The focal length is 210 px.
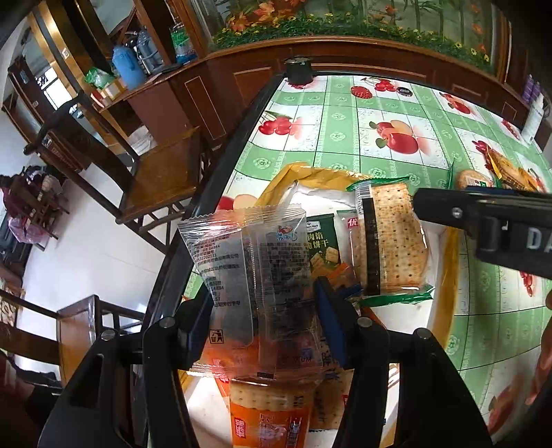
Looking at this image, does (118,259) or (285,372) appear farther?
(118,259)

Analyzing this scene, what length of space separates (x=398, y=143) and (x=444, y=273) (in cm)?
19.0

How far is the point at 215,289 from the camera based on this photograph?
96 mm

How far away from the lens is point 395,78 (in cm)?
32.7

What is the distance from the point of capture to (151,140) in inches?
52.23

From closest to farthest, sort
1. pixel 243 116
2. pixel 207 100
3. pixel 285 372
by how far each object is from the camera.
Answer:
pixel 285 372, pixel 243 116, pixel 207 100

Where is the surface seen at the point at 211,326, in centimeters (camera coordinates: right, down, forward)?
(-2.6, 4.8, 9.2)

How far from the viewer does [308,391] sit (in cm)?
9.6

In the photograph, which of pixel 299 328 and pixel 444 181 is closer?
pixel 299 328

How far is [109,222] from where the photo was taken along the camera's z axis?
142.5 cm

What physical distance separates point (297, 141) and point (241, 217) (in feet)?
0.690

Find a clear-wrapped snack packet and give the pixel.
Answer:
(248,276)

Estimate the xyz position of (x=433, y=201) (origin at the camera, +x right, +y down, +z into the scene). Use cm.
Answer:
(8.1, -1.2, 7.9)

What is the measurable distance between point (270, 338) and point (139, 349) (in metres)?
0.060

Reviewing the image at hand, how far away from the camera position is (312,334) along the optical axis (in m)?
0.097

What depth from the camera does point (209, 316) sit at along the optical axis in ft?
0.302

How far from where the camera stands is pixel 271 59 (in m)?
0.835

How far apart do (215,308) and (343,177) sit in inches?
6.12

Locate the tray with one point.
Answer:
(445, 310)
